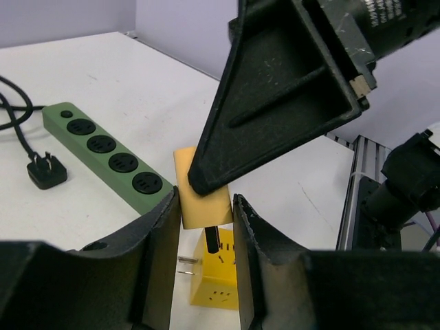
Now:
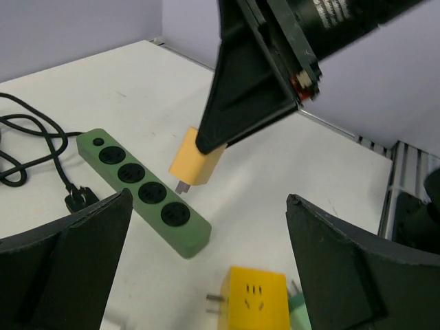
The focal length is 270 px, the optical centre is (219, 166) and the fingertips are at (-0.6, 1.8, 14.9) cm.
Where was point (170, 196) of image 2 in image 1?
[142, 167]
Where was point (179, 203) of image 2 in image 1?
[151, 173]
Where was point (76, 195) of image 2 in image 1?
[40, 163]
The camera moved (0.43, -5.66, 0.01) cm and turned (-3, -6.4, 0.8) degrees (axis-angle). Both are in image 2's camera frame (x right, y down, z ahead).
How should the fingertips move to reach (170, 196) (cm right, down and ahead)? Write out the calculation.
Match in image 1: (142, 167)
Lens distortion: small
With the camera's turn undone = (142, 167) rotated by (3, 6.4, -0.8) degrees = (174, 154)
Parallax in y = 154 - 196 = -42 px
Pixels from centre = 154 - 166 = -12 px
Depth = (focal length × move down - pixels from centre × move ahead) / parallax = (270 × (-5.66) - (-12) × 0.01) / (-42) = (-1528.2 - (-0.12)) / (-42) = -1528.08 / (-42) = 36.4 cm
Right of the camera = (x - centre x) × depth / focal length = (170 - 219) × 36.4 / 270 = -6.6 cm
Down from the camera = (y - centre y) × depth / focal length = (196 - 166) × 36.4 / 270 = 4.0 cm
From the fingertips = (right, down, depth) - fingertips = (-6.6, 4.0, 36.4) - (-0.6, 1.8, 14.9) = (-6.0, 2.2, 21.5) cm
Is that point where the fingertips would close? no
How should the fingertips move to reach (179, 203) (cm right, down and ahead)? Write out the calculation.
Match in image 1: (151, 173)
Lens distortion: small
With the camera's turn undone = (151, 173) rotated by (3, 6.4, -0.8) degrees = (182, 160)
Parallax in y = 160 - 203 = -43 px
Pixels from centre = 160 - 166 = -6 px
Depth = (focal length × move down - pixels from centre × move ahead) / parallax = (270 × (-5.66) - (-6) × 0.01) / (-43) = (-1528.2 - (-0.06)) / (-43) = -1528.14 / (-43) = 35.5 cm
Right of the camera = (x - centre x) × depth / focal length = (179 - 219) × 35.5 / 270 = -5.3 cm
Down from the camera = (y - centre y) × depth / focal length = (203 - 166) × 35.5 / 270 = 4.9 cm
From the fingertips = (right, down, depth) - fingertips = (-5.3, 4.9, 35.5) - (-0.6, 1.8, 14.9) = (-4.7, 3.1, 20.6) cm
Is that point where the fingertips would close? no
